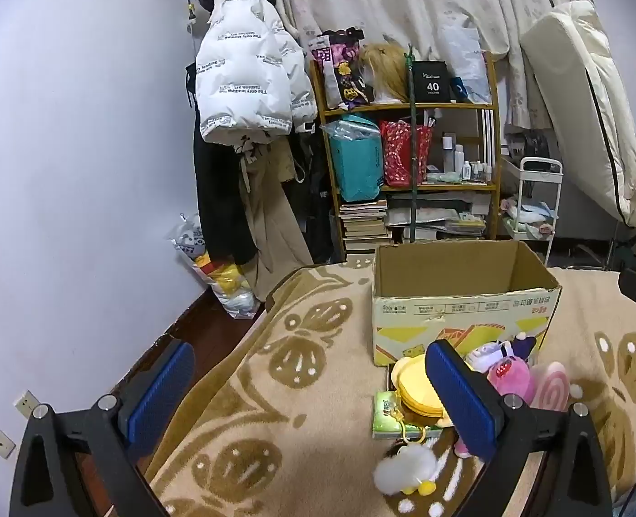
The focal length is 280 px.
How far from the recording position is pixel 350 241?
118.4 cm

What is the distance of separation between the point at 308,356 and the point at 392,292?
0.170 m

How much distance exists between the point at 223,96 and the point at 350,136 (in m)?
0.471

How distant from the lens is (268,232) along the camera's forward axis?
1.120 m

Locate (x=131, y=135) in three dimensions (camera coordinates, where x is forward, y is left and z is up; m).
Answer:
(0.818, 0.702, 0.474)

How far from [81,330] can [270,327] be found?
73.6 cm

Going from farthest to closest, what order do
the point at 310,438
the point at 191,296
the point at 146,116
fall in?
1. the point at 191,296
2. the point at 146,116
3. the point at 310,438

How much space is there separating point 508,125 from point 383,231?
807 millimetres

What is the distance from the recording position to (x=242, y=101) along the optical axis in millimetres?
640

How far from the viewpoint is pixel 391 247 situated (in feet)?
1.356

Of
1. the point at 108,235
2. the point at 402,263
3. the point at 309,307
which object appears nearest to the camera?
the point at 402,263

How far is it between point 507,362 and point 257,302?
108.5 cm

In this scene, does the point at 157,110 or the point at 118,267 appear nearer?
the point at 118,267

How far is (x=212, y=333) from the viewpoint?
115.5cm

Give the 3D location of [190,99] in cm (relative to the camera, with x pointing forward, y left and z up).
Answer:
(100.6, 55.7, 71.0)

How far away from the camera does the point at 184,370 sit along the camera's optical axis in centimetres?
9.0

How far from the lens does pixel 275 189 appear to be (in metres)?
1.049

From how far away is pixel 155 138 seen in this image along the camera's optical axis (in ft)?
3.026

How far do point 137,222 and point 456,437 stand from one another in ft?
3.635

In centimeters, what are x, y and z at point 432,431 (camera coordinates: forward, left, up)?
(22.9, -11.9, -17.6)

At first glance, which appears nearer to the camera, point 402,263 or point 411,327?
point 411,327

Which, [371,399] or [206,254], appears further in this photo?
[206,254]

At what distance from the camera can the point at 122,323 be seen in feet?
2.727
